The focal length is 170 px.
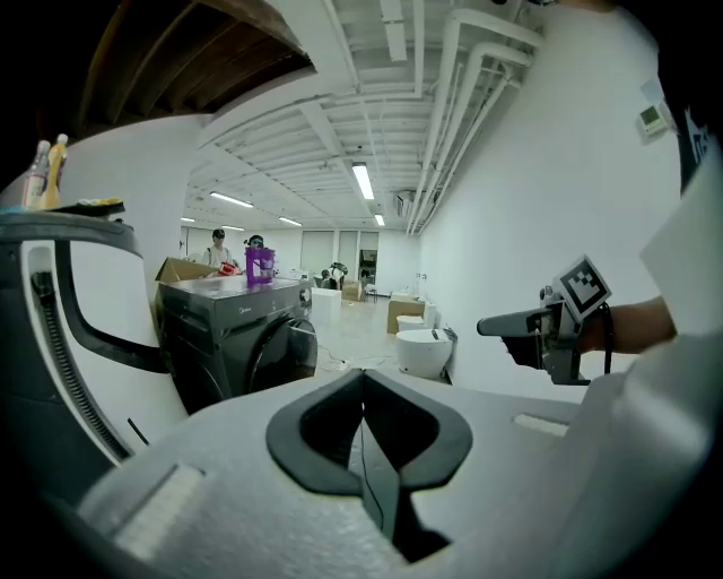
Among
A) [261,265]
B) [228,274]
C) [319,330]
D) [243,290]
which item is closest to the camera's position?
[243,290]

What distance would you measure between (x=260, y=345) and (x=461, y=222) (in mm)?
2417

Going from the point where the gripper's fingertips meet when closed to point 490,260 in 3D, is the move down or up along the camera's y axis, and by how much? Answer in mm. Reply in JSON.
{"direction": "up", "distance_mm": 290}

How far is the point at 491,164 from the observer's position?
111.0 centimetres

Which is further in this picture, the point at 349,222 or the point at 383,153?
the point at 349,222

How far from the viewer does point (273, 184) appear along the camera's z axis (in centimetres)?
303.0

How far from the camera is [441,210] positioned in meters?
2.911

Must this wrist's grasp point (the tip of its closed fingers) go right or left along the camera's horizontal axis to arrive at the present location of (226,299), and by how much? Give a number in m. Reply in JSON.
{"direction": "left", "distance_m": 0.391}

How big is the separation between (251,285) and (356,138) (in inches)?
88.87

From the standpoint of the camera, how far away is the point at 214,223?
4.035m

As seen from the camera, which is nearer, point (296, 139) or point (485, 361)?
point (485, 361)

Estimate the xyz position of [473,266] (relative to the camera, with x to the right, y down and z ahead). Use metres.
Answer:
(1.173, -0.227, 1.577)

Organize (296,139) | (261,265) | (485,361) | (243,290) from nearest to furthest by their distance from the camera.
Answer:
(243,290)
(261,265)
(485,361)
(296,139)

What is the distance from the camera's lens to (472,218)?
162.0cm

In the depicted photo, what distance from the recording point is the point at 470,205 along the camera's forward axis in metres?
1.653

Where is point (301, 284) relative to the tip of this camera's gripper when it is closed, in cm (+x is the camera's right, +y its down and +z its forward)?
(-30.3, -7.2, 70.7)

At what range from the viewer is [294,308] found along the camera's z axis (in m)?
0.764

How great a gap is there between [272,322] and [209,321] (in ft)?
0.818

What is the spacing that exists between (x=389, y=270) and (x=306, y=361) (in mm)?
4311

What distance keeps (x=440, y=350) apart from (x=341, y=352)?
1.317m

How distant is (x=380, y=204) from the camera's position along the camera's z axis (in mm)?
4053

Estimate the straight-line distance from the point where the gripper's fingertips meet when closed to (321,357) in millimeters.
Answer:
2275

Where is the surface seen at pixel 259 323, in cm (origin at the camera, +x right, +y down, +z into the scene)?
(-35.9, 12.7, 54.7)

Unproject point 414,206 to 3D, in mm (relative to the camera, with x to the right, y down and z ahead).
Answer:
(1078, -1659, 3187)

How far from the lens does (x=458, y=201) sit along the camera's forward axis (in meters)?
2.053

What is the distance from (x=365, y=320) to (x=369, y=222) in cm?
285.6

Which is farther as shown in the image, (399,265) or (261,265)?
(399,265)
